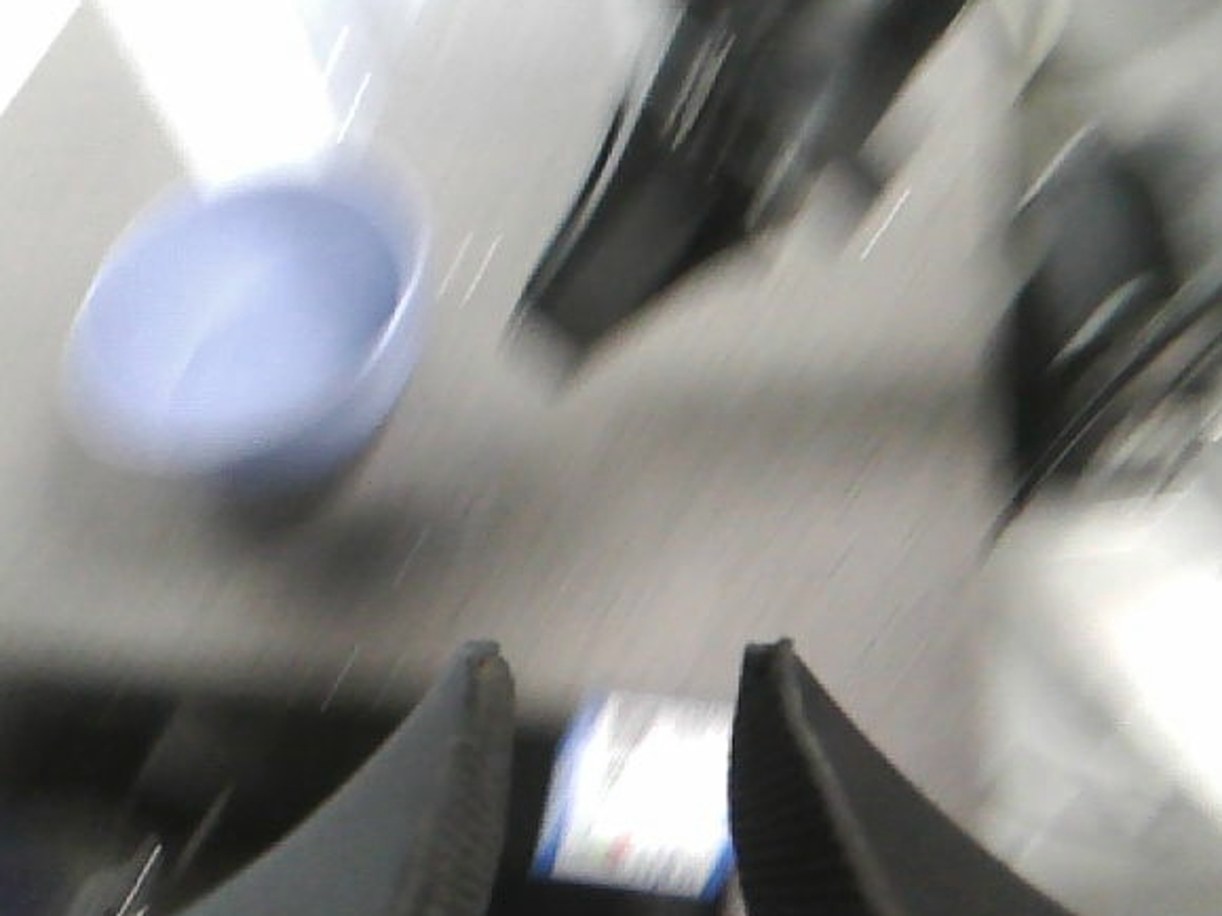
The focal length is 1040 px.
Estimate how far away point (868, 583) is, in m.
0.422
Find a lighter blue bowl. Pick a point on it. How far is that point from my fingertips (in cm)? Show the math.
Where the fingertips would meet: at (622, 717), depth ≈ 11.6 cm
Lighter blue bowl: at (247, 336), depth ≈ 52.1 cm
Ahead = object depth − fingertip depth = 52.1 − 11.6 = 40.5 cm
Right of the fingertips ≈ -18.8 cm
Down from the fingertips ≈ -7.6 cm
Straight-line distance = √(ahead² + right² + down²) = √(40.5² + (-18.8)² + (-7.6)²) = 45.3 cm
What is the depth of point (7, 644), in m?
0.447
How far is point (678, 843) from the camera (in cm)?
37.1
